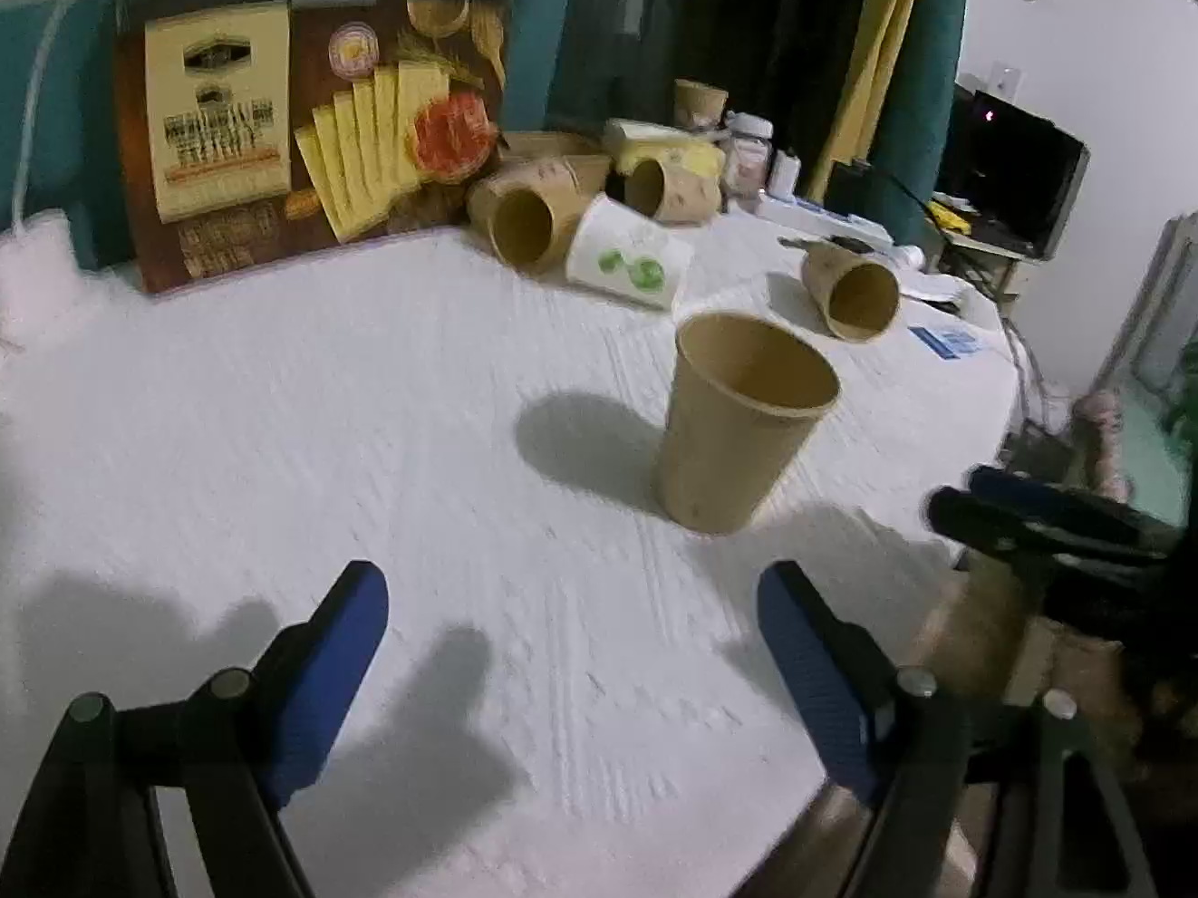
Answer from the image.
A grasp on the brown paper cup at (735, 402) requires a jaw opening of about 5.7 centimeters.
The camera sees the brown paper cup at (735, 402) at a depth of 19.4 centimeters.
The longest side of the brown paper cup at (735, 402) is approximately 9.7 centimeters.
